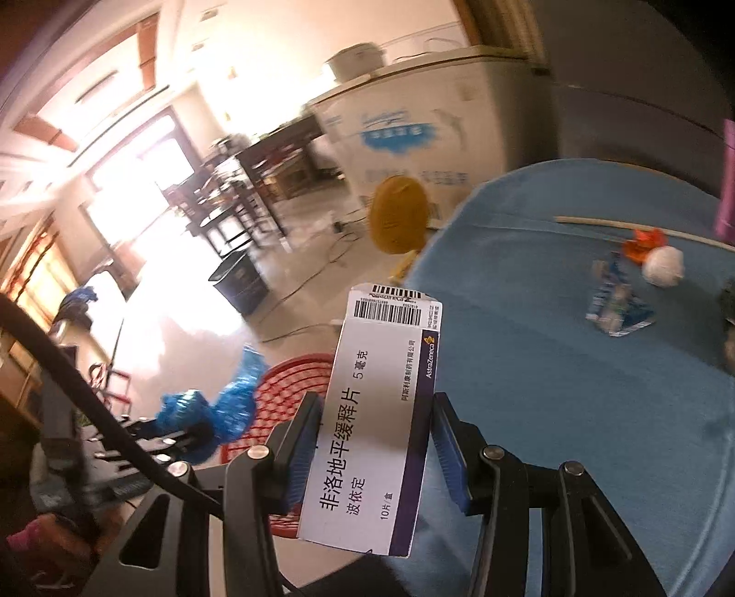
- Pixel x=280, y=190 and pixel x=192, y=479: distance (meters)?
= 3.370
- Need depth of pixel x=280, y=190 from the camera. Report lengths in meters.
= 2.867
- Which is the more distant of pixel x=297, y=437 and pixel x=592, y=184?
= pixel x=592, y=184
